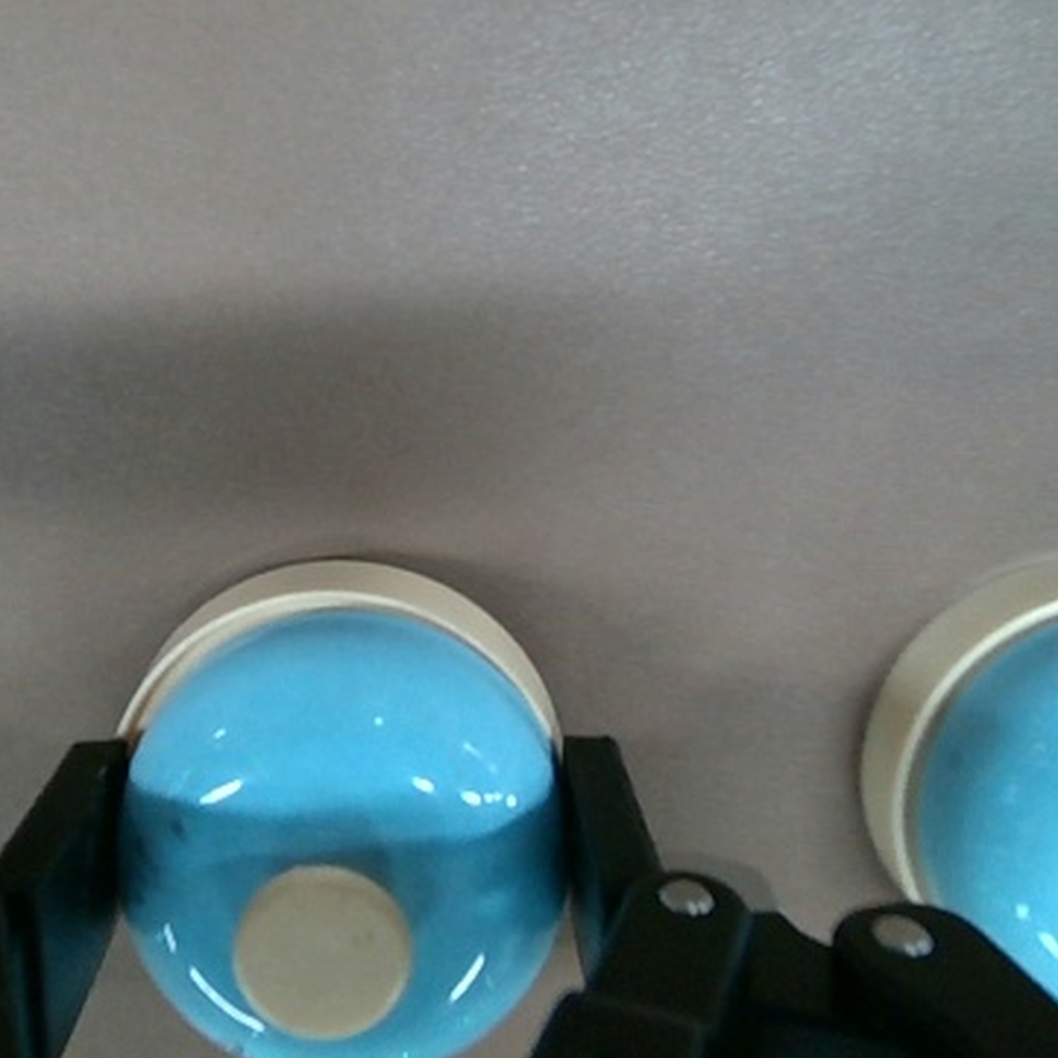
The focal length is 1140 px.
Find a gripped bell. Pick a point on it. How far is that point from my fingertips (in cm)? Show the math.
Where the fingertips would meet: at (342, 789), depth ≈ 16.4 cm
Gripped bell: at (335, 798), depth ≈ 12.4 cm
Ahead = object depth − fingertip depth = 12.4 − 16.4 = -4.0 cm
Right of the fingertips ≈ 0.2 cm
Down from the fingertips ≈ -1.3 cm
Straight-line distance = √(ahead² + right² + down²) = √((-4.0)² + 0.2² + (-1.3)²) = 4.2 cm
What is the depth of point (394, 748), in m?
0.127
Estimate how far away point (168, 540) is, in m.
0.167
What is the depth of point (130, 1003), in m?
0.174
